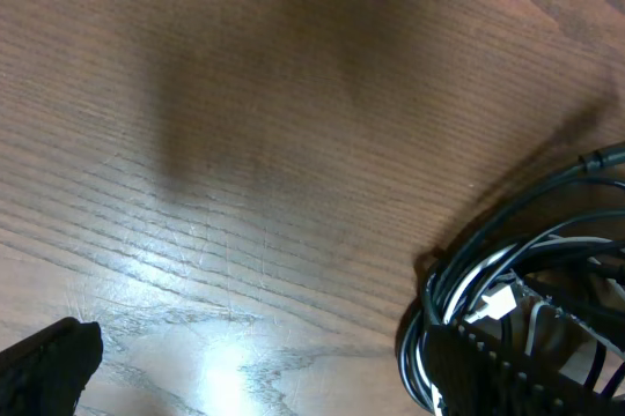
How distant is the white plug near (500, 301) from the gripper fingertips? [inches] Return JSON.
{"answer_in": 6.0}
